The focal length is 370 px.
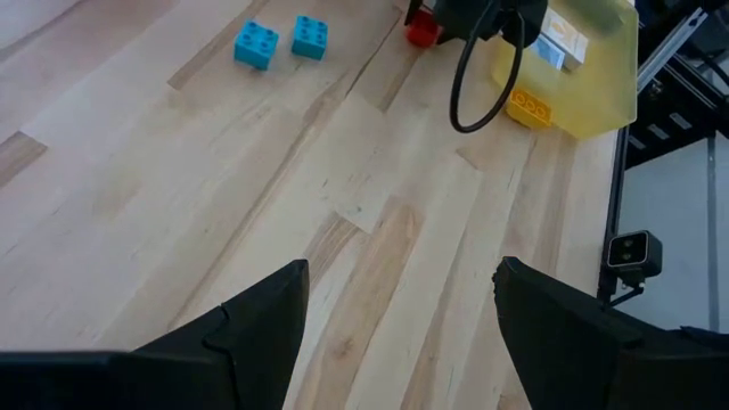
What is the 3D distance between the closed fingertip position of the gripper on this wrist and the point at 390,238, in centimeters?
23.8

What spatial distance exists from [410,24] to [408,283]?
303mm

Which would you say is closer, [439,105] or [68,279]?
[68,279]

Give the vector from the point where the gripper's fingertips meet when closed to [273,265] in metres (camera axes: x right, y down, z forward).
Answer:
(-0.086, 0.027, 0.189)

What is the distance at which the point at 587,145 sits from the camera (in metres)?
0.514

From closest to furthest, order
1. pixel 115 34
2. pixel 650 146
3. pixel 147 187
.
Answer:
pixel 147 187 → pixel 115 34 → pixel 650 146

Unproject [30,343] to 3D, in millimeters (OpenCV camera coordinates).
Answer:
(-210, 84, 228)

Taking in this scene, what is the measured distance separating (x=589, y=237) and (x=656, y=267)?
73 mm

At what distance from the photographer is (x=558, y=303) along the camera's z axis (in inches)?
2.90

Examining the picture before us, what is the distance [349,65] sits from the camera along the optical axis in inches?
15.60

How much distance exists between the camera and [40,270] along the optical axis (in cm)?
24.1

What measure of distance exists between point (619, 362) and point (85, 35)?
1.310ft

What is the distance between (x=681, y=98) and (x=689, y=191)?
214.2 centimetres

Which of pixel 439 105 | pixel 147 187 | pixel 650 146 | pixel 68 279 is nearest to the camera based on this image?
pixel 68 279

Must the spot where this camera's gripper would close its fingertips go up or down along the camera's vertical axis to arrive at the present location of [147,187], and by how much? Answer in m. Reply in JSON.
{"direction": "up", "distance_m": 0.035}

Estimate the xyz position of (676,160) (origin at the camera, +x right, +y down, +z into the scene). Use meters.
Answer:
(1.973, -0.310, 2.336)

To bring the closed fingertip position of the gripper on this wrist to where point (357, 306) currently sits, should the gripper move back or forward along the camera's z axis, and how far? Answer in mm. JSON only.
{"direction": "forward", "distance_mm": 204}

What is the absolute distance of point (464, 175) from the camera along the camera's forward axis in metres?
0.408

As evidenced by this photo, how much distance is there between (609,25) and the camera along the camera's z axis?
0.582m

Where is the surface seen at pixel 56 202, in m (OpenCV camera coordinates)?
(-0.218, -0.004, 0.256)

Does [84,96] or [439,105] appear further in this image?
[439,105]

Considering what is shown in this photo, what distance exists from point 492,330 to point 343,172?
0.690ft

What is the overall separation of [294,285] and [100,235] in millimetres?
242

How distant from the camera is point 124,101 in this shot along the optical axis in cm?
29.5

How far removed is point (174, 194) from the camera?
0.287 metres

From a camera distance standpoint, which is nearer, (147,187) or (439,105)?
(147,187)

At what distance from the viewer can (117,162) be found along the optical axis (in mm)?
279
